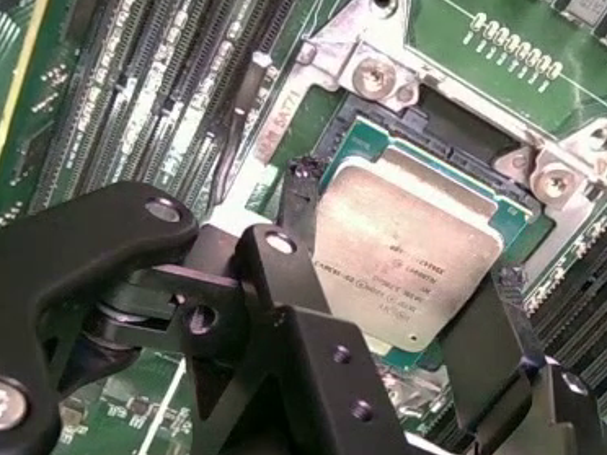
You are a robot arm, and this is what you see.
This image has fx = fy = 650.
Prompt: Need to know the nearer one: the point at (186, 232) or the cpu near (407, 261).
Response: the point at (186, 232)

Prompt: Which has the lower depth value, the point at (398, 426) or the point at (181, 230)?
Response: the point at (398, 426)

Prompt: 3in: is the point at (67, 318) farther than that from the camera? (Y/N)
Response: Y

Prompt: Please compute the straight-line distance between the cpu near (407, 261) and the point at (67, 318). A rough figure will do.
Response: 3in

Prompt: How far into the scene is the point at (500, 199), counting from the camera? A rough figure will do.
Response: 6in

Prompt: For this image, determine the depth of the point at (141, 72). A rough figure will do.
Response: 5in

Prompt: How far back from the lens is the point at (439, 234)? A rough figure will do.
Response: 6in

